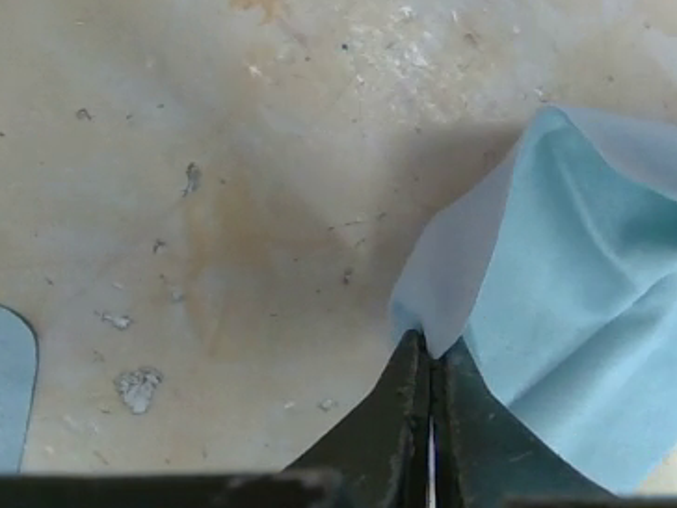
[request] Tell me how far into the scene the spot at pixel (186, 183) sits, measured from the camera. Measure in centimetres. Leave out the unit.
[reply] 14.9
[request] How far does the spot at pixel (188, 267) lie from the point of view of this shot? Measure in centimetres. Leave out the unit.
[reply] 15.1
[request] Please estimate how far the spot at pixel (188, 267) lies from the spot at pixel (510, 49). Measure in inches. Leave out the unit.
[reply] 3.3
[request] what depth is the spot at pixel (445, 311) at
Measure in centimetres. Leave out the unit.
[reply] 15.0
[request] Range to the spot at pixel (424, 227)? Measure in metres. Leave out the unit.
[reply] 0.160
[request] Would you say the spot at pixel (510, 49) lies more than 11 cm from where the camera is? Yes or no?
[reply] Yes
